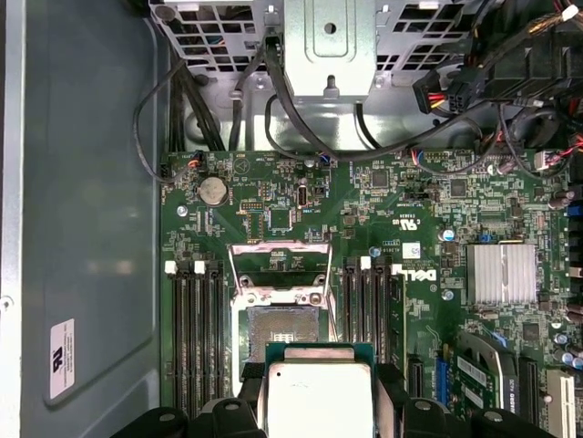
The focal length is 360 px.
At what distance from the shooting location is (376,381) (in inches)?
5.22

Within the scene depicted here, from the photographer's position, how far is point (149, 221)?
0.835ft

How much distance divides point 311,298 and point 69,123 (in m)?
0.179

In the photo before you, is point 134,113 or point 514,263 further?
point 514,263

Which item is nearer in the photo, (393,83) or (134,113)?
(134,113)

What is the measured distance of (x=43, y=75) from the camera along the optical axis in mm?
136

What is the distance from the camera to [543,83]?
0.665 feet

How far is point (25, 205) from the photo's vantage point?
0.397 feet

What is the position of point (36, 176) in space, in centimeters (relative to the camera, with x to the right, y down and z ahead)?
(-9.3, -1.7, 13.0)

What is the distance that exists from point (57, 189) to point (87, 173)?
2.6 centimetres

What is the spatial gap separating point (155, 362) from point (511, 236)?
10.87 inches

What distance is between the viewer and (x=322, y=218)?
0.873 feet

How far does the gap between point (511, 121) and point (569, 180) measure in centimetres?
6.4

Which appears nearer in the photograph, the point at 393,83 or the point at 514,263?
the point at 514,263

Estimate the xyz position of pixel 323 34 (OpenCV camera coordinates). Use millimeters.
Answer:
(17, -99, 187)

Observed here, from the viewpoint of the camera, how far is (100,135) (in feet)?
0.617

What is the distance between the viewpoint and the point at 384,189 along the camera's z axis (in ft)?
0.875

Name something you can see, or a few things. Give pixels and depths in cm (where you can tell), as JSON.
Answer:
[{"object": "cpu cover", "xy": [278, 247]}, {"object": "ribbed heatsink", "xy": [500, 272], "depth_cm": 25.2}]
